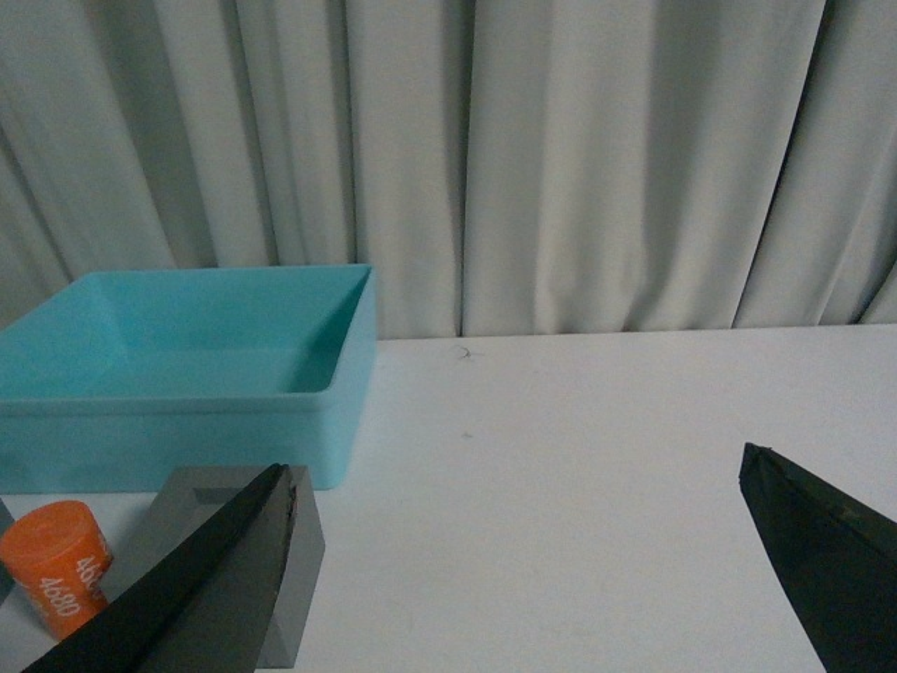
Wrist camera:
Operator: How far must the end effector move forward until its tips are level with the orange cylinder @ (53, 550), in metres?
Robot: about 0.140 metres
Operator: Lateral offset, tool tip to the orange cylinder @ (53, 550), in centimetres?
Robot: left 23.6 centimetres
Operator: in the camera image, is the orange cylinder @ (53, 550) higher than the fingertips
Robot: no
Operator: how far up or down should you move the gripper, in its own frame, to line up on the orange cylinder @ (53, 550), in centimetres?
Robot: down 19.3 centimetres
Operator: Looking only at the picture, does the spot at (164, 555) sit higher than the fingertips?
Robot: no
